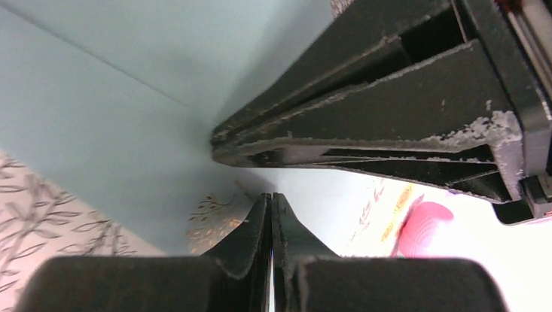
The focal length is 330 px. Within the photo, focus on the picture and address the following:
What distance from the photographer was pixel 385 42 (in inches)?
3.12

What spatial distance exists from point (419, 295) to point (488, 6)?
6.4 cm

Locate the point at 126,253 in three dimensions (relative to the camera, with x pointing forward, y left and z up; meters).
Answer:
(0.110, 0.051, -0.034)

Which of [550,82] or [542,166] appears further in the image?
[542,166]

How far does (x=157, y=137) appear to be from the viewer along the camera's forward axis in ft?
0.326

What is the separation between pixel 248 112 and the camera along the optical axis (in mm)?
101

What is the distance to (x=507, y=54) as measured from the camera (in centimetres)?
6.3

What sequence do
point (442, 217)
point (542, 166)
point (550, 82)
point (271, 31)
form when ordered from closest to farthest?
point (550, 82) → point (542, 166) → point (271, 31) → point (442, 217)

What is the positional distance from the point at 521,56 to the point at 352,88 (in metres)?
0.034

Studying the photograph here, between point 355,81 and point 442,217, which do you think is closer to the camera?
point 355,81

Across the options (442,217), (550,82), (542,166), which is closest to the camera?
(550,82)

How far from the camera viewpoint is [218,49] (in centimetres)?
10.2

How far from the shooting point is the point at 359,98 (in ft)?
0.260

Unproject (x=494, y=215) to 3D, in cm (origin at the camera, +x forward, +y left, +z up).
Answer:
(42.6, -28.8, -7.8)

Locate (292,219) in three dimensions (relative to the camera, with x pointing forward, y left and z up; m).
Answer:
(0.107, -0.005, -0.021)

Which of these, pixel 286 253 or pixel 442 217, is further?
pixel 442 217

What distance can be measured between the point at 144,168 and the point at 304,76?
0.056m

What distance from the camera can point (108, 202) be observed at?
0.097 m

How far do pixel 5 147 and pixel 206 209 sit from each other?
0.069m

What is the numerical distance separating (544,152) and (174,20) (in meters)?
0.097

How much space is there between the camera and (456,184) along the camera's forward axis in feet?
0.400

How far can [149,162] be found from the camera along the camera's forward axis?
0.332 ft

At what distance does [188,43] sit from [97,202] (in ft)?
0.176
